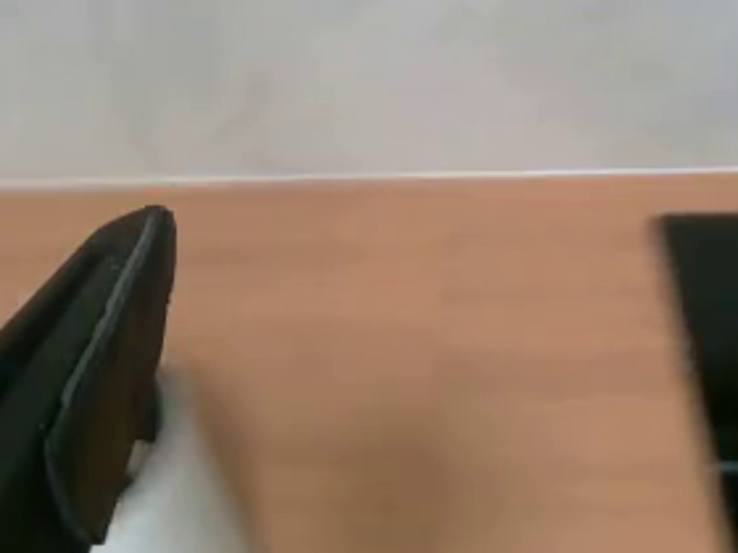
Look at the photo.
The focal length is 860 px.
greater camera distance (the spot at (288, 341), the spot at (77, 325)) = spot at (288, 341)
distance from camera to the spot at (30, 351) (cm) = 9.9
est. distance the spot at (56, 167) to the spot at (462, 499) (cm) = 58.8
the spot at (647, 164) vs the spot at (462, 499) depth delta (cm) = 25.2
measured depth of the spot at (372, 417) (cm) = 67.6
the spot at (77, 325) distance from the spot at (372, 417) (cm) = 58.4
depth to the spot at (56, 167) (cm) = 94.2
